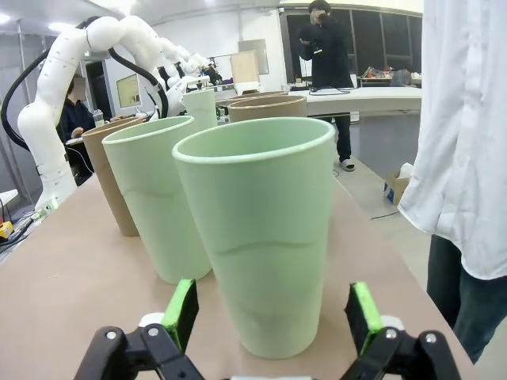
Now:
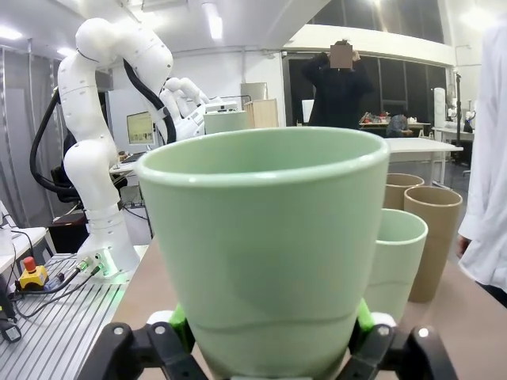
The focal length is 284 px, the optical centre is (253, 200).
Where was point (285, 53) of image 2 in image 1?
[282, 9]
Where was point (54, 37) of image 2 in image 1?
[45, 15]
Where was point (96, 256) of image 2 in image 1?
[47, 207]
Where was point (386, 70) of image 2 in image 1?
[389, 24]
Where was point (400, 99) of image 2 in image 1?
[404, 54]
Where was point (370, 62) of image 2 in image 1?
[371, 17]
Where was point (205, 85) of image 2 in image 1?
[201, 46]
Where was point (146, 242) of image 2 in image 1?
hidden
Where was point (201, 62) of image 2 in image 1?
[196, 24]
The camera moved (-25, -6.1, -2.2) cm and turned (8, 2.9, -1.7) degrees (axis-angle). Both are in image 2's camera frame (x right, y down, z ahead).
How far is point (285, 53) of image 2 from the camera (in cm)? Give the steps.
In image 1: (282, 9)
Lens distortion: too large to triangulate
Estimated depth ≈ 553.5 cm
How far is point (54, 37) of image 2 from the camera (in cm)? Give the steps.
In image 1: (45, 15)
Lens distortion: too large to triangulate
Estimated depth ≈ 291.7 cm
